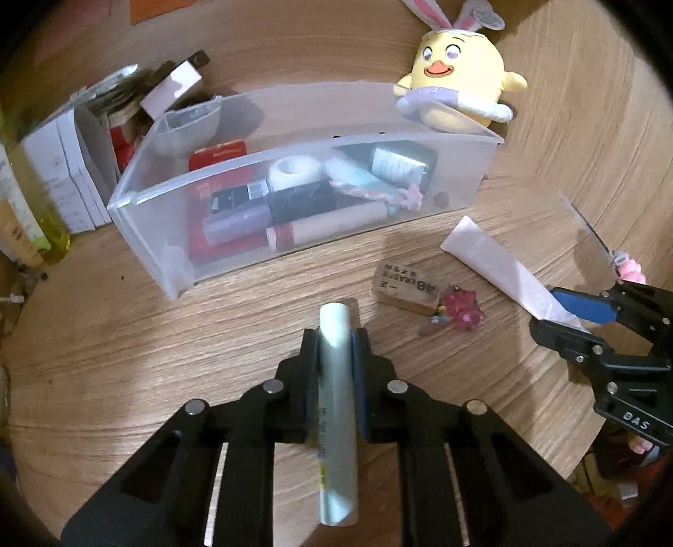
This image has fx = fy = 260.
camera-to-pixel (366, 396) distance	3.0 inches
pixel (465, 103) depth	9.3 inches
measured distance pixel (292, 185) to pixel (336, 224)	1.9 inches
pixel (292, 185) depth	4.9 inches
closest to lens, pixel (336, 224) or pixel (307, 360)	pixel (307, 360)
